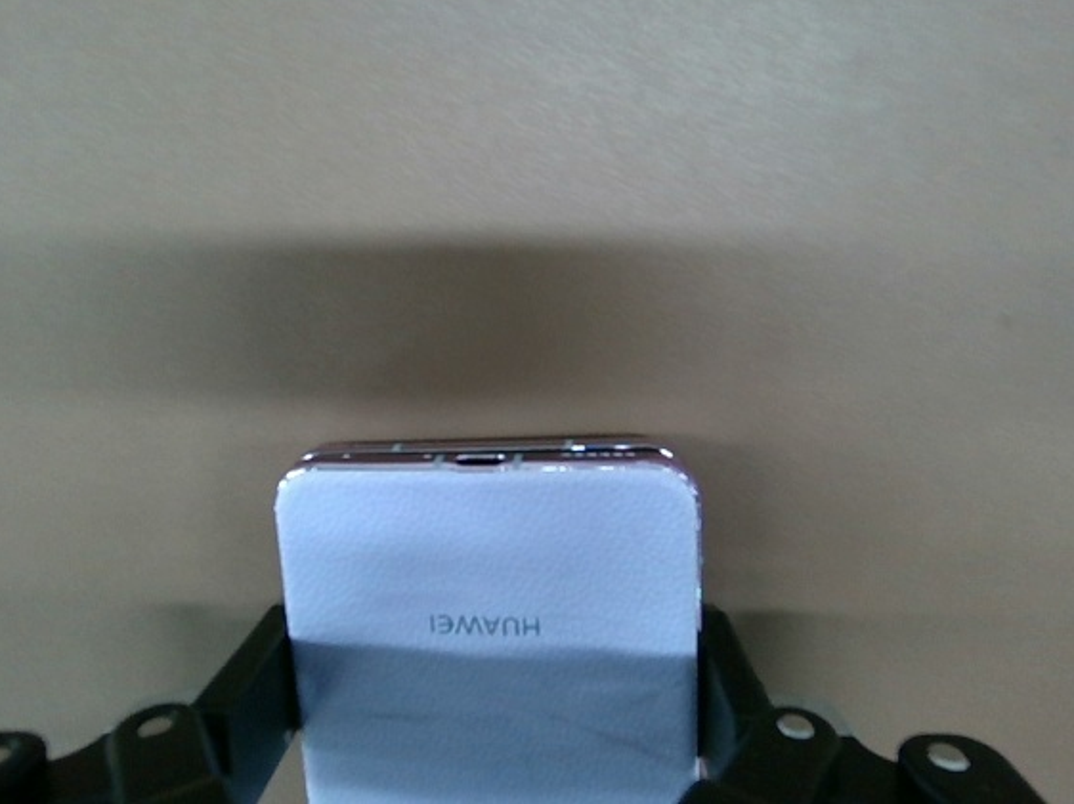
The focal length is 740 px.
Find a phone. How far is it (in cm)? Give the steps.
Location: (494, 594)
Edge pixels: (289, 620), (698, 620)
Apparent span = 698 - 289 = 409 px
Real span ≈ 7.2 cm
Distance from the camera = focal length · real span / apparent span = 740 · 7.2 / 409 = 13.0 cm
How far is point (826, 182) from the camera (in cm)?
12.3
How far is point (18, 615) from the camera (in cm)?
14.6
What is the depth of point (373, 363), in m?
0.132
